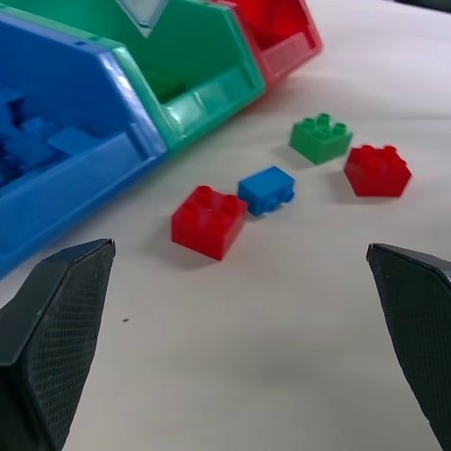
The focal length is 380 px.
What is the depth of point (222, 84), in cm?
27.0
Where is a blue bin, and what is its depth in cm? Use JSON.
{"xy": [32, 129], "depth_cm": 24.7}
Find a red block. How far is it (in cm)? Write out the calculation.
Position in the image: (208, 222)
Opposite edges: (195, 250), (219, 193)
Size in the image = sqrt((219 - 195)**2 + (250 - 193)**2) = 62 px
Physical size ~ 3.5 cm
Depth = focal length * physical size / size in the image = 380 * 3.5 / 62 = 21.5 cm
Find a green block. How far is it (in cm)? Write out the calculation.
Position in the image: (321, 139)
Opposite edges: (306, 157), (333, 122)
Size in the image = sqrt((333 - 306)**2 + (157 - 122)**2) = 44 px
Physical size ~ 3.4 cm
Depth = focal length * physical size / size in the image = 380 * 3.4 / 44 = 29.4 cm
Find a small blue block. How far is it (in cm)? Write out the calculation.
Position in the image: (266, 190)
Opposite edges: (258, 173), (275, 207)
Size in the image = sqrt((275 - 258)**2 + (207 - 173)**2) = 38 px
Physical size ~ 2.4 cm
Depth = focal length * physical size / size in the image = 380 * 2.4 / 38 = 24.0 cm
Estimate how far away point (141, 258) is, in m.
0.20
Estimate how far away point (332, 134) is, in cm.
27.6
